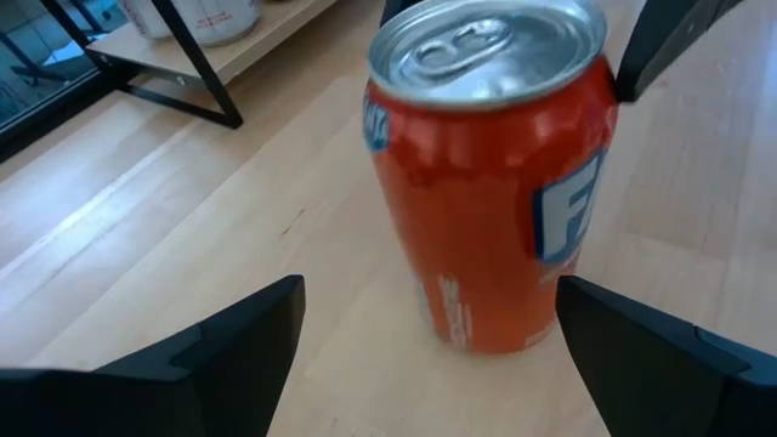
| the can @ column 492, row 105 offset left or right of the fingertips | 1 cm right |
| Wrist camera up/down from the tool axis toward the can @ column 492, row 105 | up |
